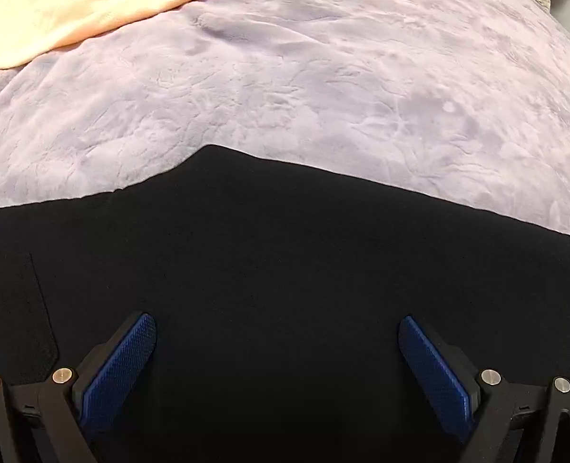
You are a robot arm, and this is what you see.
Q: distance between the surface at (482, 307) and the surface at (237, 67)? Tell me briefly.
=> Taking depth into account, the surface at (482, 307) and the surface at (237, 67) are 0.204 metres apart.
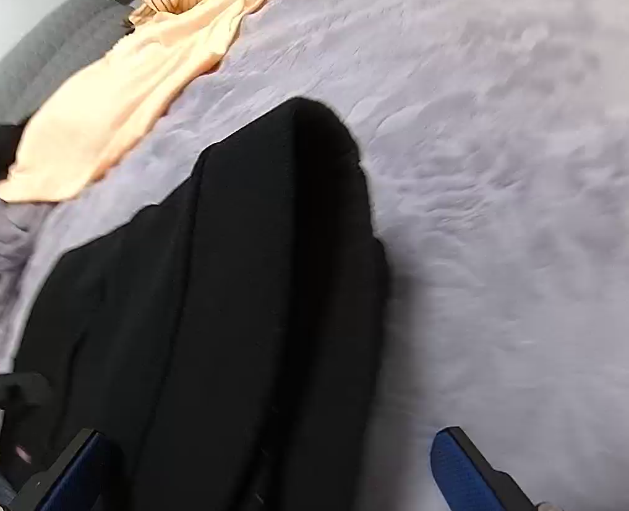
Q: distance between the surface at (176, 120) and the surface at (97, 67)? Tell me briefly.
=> Taking depth into account, the surface at (176, 120) and the surface at (97, 67) are 0.457 metres apart.
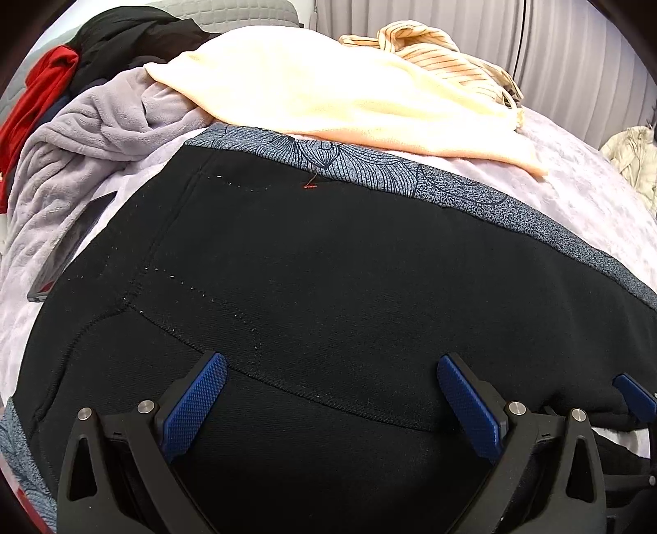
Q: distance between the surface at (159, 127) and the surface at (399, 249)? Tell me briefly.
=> Taking depth into account, the surface at (159, 127) and the surface at (399, 249) are 0.326 metres apart.
